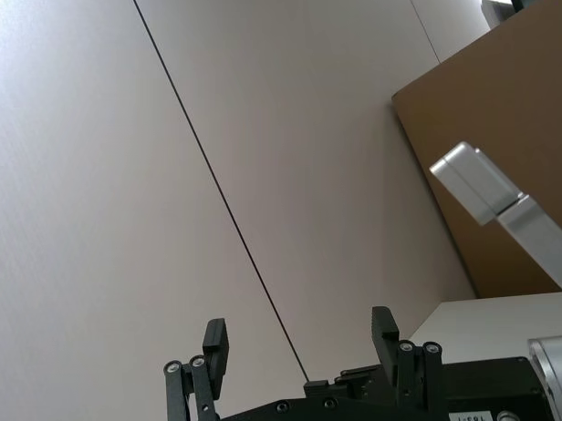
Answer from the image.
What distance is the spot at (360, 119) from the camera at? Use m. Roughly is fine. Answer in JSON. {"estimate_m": 0.83}
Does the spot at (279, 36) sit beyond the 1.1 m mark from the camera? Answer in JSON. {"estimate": false}
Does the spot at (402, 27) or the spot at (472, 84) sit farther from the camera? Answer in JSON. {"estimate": "spot at (402, 27)"}
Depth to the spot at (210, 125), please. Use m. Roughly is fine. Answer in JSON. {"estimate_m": 0.60}
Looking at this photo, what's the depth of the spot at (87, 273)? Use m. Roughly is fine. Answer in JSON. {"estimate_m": 0.45}
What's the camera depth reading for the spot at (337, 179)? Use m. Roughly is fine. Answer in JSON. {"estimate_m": 0.75}
